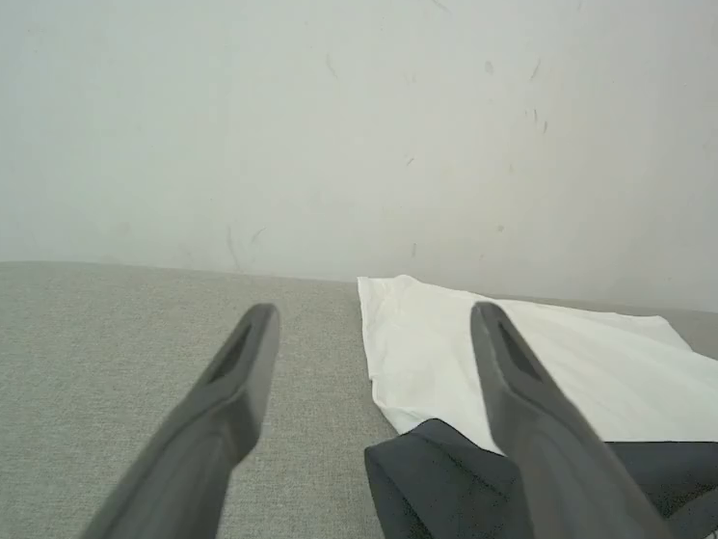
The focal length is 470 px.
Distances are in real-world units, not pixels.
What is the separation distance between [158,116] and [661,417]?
617 millimetres

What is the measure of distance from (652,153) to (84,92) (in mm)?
754

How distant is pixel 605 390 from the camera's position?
0.378 m

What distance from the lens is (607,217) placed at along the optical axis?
690mm

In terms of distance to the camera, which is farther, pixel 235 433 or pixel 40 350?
pixel 40 350

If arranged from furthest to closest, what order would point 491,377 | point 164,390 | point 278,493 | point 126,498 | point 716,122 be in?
point 716,122, point 164,390, point 278,493, point 491,377, point 126,498

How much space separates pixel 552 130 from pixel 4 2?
2.216ft

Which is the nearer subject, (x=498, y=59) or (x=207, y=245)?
(x=498, y=59)

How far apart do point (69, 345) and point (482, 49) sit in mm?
538

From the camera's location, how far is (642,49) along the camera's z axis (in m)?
0.583

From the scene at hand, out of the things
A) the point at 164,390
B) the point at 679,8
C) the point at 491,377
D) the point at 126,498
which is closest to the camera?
the point at 126,498

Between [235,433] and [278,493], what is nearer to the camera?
[235,433]

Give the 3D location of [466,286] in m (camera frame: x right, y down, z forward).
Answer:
(0.165, 0.028, 0.728)

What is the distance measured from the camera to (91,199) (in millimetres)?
639

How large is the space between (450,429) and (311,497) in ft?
0.284

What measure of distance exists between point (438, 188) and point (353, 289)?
226 mm

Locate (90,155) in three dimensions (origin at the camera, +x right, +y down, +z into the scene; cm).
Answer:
(-33.8, -14.3, 61.3)

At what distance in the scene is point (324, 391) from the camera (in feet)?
1.142

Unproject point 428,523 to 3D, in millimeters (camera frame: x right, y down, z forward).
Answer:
(33, 120, 228)

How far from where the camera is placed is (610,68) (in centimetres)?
59.3

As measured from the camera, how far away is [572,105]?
61.3 cm

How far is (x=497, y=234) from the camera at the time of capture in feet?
2.272

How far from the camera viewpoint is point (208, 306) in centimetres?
45.7
